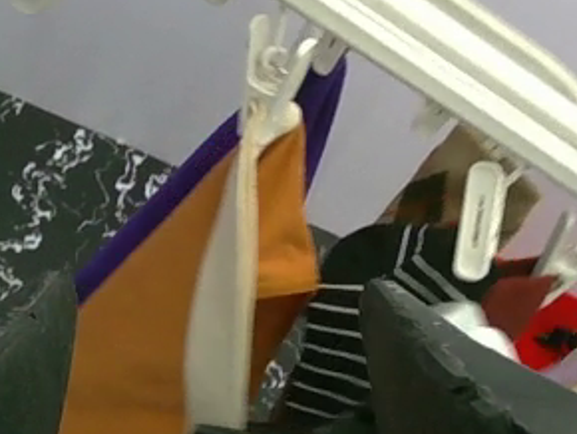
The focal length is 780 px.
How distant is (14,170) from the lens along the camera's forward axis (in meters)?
0.863

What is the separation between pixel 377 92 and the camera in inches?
40.23

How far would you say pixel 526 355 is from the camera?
117.1cm

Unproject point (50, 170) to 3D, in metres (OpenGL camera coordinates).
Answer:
(-0.282, 0.056, -0.900)

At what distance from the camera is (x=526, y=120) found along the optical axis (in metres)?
0.320

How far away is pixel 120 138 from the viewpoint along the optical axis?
1.035 m

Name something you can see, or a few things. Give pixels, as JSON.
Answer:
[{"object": "black striped sock", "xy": [349, 309]}, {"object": "purple sock", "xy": [186, 180]}]

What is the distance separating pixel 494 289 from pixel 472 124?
87 millimetres

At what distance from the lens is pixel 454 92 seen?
297 mm

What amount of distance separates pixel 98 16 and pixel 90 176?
195 millimetres

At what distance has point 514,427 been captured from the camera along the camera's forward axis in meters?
0.083

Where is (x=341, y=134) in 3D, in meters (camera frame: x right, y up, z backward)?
(0.069, 0.112, -1.057)

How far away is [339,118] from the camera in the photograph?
3.415ft
